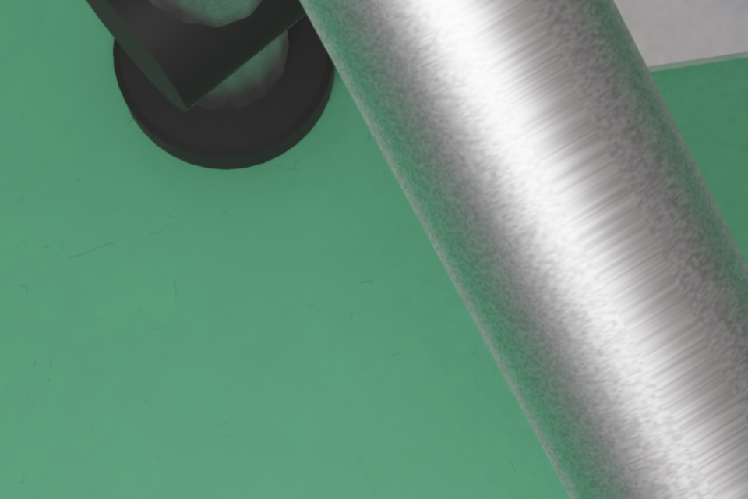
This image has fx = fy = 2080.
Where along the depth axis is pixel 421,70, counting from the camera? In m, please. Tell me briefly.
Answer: From the lens, pixel 421,70 is about 0.497 m away.
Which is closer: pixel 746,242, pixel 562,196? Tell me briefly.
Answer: Comparing pixel 746,242 and pixel 562,196, the smaller distance from the camera belongs to pixel 562,196.
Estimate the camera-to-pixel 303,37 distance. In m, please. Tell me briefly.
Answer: Pixel 303,37 is at a depth of 1.122 m.
